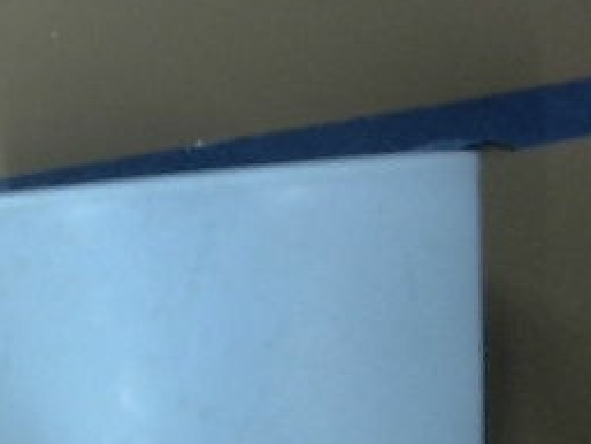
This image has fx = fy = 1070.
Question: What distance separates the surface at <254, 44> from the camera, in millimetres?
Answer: 181 mm

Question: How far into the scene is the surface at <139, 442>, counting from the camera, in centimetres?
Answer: 10.3 cm

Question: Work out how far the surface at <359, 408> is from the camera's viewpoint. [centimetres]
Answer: 10.8 cm

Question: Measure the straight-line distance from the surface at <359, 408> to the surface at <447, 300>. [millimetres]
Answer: 16 mm

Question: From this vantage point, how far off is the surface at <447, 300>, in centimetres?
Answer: 11.6 cm

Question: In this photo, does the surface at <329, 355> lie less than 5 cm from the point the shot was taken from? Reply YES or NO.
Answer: NO

